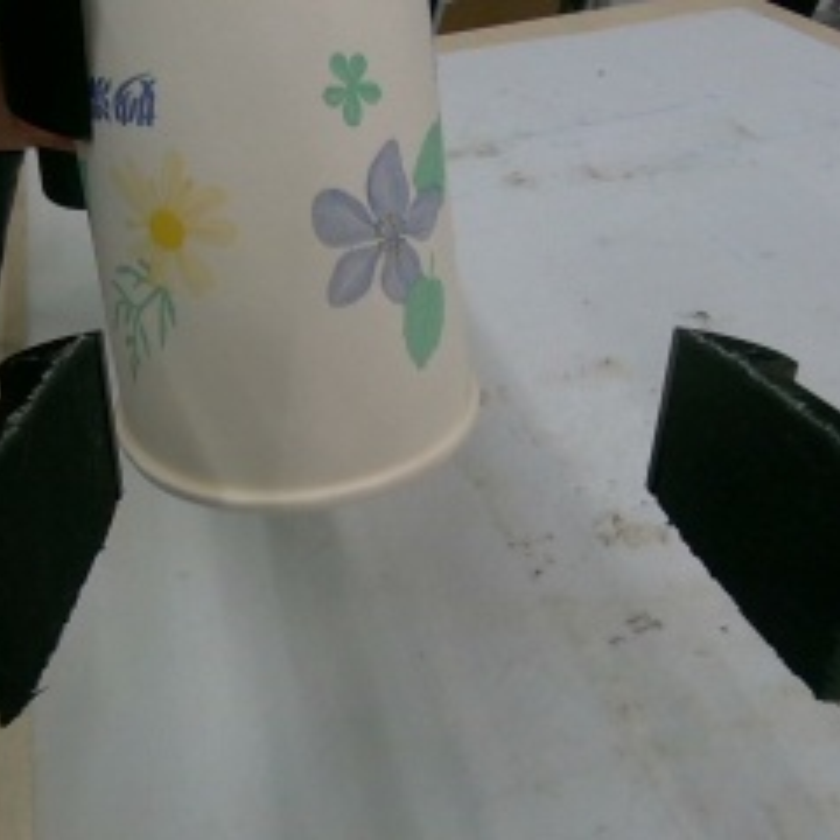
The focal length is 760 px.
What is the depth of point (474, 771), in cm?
18.1
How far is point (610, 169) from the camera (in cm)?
38.2
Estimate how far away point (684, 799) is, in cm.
17.3
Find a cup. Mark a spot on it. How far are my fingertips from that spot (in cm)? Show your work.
Where the fingertips would meet: at (385, 463), depth ≈ 11.2 cm
Cup: at (285, 264), depth ≈ 10.5 cm
Forward = object depth − fingertip depth = 10.5 − 11.2 = -0.7 cm
Right of the fingertips ≈ -1.4 cm
Down from the fingertips ≈ -2.8 cm
Straight-line distance = √(forward² + right² + down²) = √((-0.7)² + (-1.4)² + (-2.8)²) = 3.2 cm
